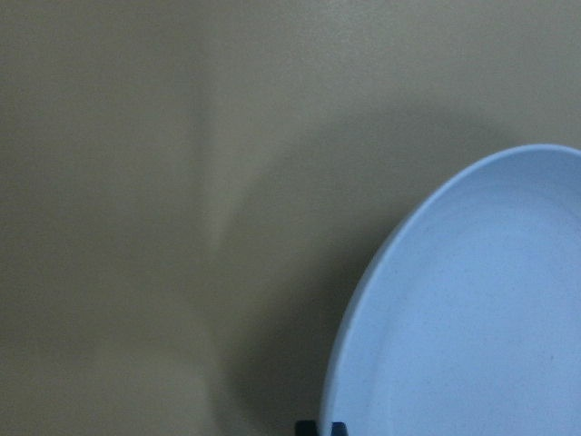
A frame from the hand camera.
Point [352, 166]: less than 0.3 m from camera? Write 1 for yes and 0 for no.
1
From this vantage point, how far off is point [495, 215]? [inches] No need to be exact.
8 in or so.
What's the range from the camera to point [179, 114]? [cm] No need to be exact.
Its depth is about 17 cm.
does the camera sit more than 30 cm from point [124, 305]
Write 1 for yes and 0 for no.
0
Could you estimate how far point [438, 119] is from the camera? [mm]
215 mm.
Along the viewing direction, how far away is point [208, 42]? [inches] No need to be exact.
Point [208, 42] sits about 7 in away.
